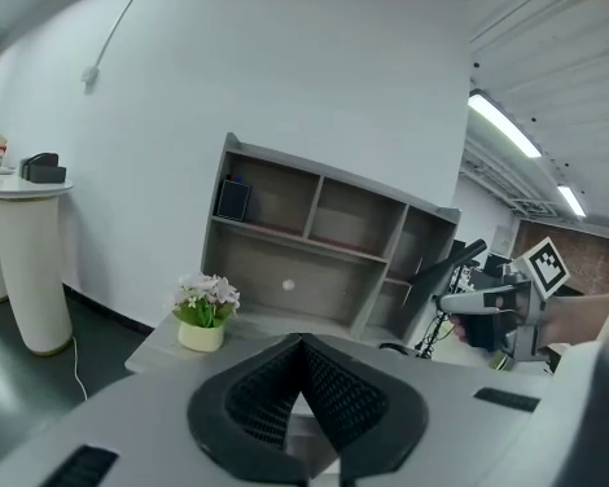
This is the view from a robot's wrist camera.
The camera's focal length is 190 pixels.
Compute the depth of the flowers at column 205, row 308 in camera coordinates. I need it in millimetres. The flowers at column 205, row 308 sits about 465 mm away.
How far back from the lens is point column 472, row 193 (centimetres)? Point column 472, row 193 sits about 321.4 cm away.
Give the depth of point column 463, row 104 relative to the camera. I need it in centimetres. That's 68.7 cm.
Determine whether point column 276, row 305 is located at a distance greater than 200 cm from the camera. No.
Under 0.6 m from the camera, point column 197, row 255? No.
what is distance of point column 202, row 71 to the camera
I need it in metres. Depth: 0.591 m.
